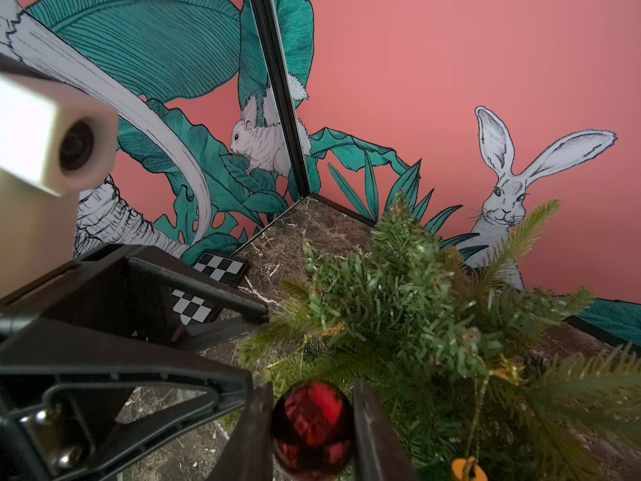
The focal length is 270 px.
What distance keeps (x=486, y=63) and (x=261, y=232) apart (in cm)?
58.6

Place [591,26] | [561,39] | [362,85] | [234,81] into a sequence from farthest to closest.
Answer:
1. [234,81]
2. [362,85]
3. [561,39]
4. [591,26]

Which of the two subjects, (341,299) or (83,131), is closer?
(83,131)

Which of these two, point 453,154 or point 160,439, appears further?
point 453,154

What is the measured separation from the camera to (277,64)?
0.655 metres

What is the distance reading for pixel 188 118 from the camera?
0.570 meters

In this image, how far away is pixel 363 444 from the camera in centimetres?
6.8

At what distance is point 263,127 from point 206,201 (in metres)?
0.236

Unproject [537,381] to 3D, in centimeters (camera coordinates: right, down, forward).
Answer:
(10.5, 6.4, 13.4)

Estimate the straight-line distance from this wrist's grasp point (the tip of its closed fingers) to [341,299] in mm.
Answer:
56

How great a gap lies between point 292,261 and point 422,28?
484 millimetres

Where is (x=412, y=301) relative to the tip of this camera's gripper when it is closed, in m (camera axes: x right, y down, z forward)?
(0.052, -0.023, 0.049)

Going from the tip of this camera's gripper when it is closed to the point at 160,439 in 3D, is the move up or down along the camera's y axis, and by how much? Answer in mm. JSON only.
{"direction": "down", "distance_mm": 19}

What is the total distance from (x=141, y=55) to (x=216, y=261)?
41.6 cm

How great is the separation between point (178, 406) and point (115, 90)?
0.563 meters

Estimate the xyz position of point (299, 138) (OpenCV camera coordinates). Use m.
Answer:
(-0.063, -0.271, 0.775)

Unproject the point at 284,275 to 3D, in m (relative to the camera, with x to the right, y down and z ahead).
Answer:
(-0.087, 0.081, 0.642)

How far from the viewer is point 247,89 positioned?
2.121 feet

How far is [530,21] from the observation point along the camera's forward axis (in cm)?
34.6

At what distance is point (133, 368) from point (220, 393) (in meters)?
0.034

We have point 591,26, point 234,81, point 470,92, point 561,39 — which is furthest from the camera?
point 234,81

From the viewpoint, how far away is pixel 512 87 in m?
0.392

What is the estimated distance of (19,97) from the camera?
0.075 m

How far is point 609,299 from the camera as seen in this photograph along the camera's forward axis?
450 millimetres

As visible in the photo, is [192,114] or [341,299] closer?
[341,299]

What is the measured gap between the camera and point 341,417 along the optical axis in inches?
3.12

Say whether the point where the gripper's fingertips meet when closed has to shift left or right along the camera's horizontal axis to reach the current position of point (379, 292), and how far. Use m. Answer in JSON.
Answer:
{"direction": "right", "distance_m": 0.037}
